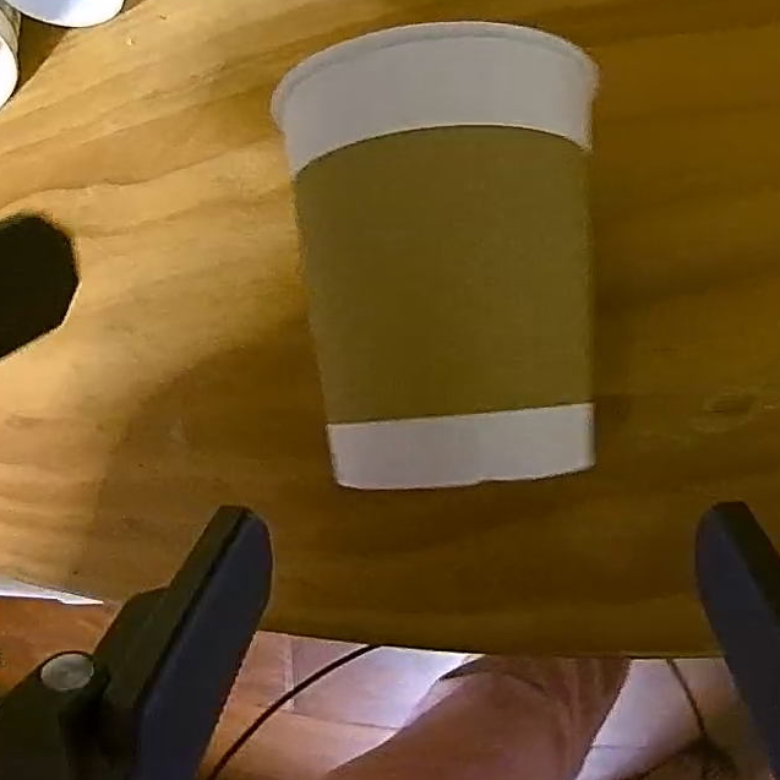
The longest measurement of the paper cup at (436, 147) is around 8.5 cm.
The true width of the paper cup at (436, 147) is 5.8 cm.
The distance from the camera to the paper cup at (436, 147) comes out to 13.4 cm.
